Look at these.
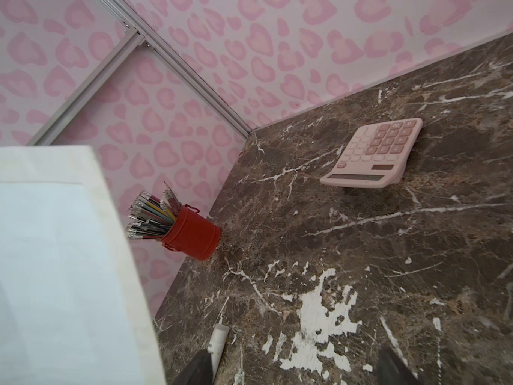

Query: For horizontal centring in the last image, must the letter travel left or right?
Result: Right
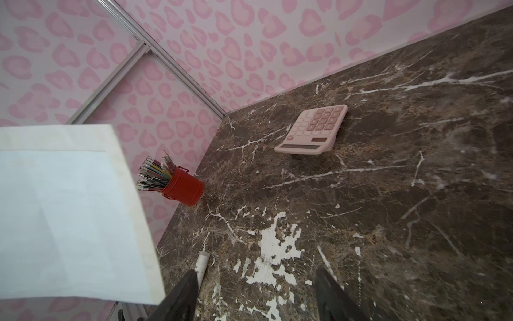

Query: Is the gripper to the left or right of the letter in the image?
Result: Right
